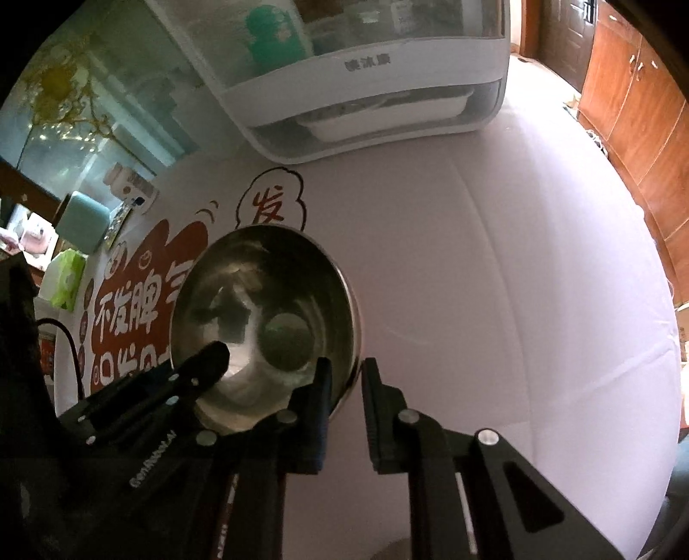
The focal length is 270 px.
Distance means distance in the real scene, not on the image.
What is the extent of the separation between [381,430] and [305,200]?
21.3 cm

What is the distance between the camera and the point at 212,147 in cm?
28.3

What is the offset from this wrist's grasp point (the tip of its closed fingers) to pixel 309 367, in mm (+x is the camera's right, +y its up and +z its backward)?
(-23, -7, -28)

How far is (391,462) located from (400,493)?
121 millimetres

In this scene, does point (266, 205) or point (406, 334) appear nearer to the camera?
point (406, 334)

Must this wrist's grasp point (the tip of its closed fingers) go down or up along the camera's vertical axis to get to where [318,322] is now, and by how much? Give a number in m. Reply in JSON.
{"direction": "up", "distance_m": 0.022}

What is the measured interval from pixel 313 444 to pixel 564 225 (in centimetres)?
24.3

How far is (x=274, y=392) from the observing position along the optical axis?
156 mm

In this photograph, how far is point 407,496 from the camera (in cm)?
14.0

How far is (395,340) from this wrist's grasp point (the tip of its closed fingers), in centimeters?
5.8

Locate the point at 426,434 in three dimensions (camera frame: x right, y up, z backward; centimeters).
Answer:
(2.4, -4.1, -6.8)

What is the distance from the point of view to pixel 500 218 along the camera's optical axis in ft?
0.593

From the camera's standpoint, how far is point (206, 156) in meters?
0.320

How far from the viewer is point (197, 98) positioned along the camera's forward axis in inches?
8.19

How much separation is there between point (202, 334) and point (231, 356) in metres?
0.025

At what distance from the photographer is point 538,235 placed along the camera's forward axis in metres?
0.168

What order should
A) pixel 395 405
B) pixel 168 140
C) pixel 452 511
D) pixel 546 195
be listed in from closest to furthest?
pixel 452 511
pixel 395 405
pixel 546 195
pixel 168 140

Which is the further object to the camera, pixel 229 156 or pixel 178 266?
pixel 229 156

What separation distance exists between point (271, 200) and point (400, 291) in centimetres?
15.8

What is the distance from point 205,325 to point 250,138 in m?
0.175

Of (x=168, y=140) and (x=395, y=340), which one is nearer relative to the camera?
(x=395, y=340)

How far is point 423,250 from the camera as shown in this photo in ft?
0.625

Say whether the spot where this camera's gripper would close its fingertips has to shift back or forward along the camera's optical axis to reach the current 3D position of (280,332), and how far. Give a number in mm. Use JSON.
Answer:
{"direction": "forward", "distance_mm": 38}

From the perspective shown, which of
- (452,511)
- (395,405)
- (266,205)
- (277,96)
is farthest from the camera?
(266,205)

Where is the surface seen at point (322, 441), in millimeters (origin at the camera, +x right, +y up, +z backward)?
(-7, -44, -71)

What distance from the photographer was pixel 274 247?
144 millimetres

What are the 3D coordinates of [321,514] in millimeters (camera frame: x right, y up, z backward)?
(-18, -165, -148)
